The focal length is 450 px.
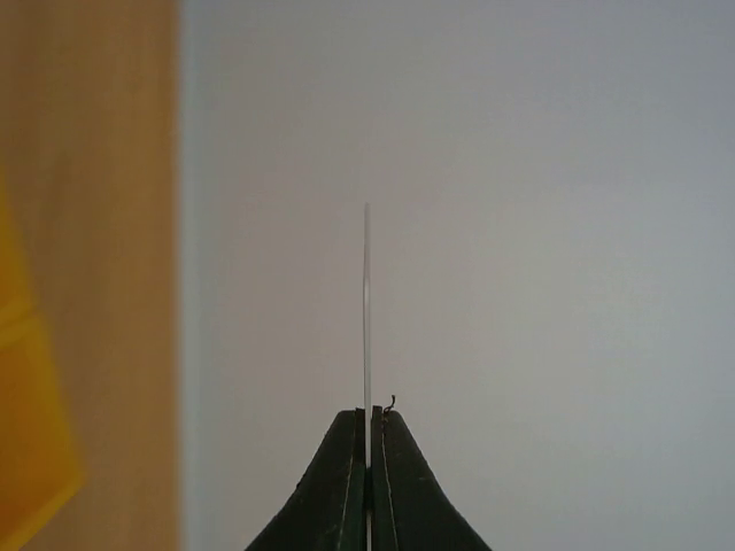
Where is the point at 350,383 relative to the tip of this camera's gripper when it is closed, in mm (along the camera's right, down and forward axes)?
(-17, 103, 459)

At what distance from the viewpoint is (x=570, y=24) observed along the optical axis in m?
0.539

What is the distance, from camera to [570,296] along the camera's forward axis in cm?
51.8

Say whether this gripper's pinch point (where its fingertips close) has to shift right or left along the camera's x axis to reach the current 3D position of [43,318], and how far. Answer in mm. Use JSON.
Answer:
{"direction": "left", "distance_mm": 251}

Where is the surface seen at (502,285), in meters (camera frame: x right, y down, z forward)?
(0.163, 0.015, 0.533)

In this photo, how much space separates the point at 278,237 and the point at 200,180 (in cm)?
12.8

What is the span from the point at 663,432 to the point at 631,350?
9.4cm

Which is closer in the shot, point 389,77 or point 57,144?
point 57,144

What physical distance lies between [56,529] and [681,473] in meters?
0.604

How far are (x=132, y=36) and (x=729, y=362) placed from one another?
0.734m

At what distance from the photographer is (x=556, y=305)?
520 mm

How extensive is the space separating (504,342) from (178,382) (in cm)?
38.4

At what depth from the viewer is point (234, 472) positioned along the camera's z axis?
56.7 centimetres

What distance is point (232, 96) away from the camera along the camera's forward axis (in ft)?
1.988

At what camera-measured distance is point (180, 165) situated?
1.826 feet

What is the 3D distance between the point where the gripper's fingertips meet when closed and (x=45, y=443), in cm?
28.4

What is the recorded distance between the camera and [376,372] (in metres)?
0.550

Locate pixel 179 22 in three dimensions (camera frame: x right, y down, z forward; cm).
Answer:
(-23.5, -31.8, 56.8)

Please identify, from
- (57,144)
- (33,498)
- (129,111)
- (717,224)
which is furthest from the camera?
(717,224)

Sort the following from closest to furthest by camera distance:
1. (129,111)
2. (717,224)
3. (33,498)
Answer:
(33,498) → (129,111) → (717,224)

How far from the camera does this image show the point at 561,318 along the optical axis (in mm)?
519

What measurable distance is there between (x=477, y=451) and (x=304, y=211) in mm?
359

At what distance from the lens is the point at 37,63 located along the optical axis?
35.5 cm

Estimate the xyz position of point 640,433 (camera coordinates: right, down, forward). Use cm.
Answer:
(30.7, 17.9, 49.7)

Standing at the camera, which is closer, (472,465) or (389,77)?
(472,465)

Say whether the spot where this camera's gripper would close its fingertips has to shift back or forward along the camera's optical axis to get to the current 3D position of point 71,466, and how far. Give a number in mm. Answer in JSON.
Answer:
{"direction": "forward", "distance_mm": 186}
